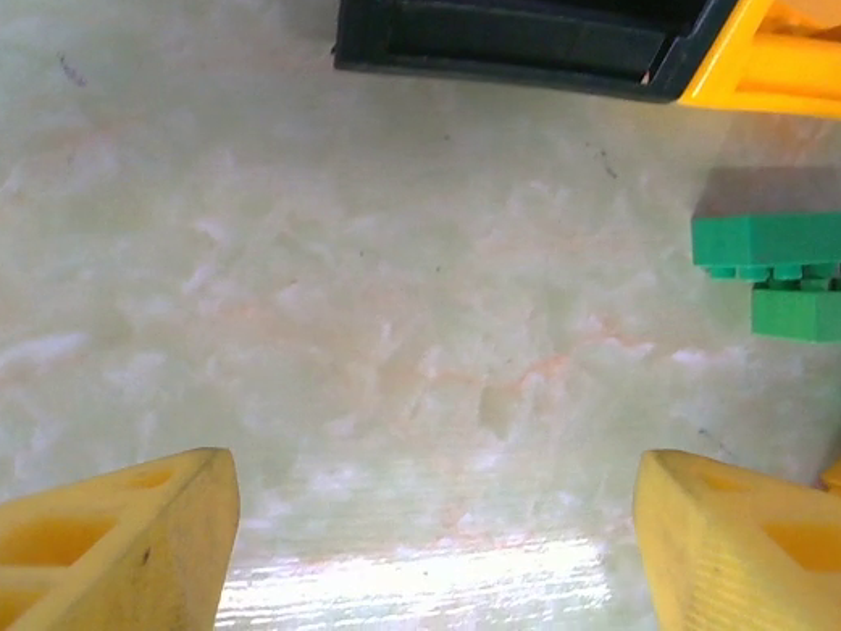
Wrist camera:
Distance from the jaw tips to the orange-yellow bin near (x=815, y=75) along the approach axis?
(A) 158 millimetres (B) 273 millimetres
A
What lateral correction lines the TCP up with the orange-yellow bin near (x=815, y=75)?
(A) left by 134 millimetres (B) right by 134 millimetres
B
